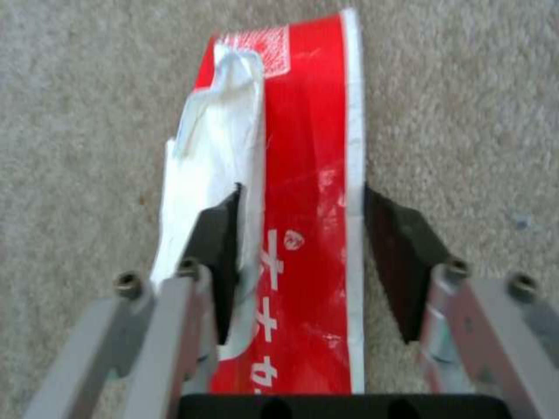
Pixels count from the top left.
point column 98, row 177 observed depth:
167mm
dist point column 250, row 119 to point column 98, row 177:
105mm
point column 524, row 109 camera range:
127mm
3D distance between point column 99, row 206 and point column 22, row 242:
57mm
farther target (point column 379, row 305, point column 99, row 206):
point column 99, row 206
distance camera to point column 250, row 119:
124mm
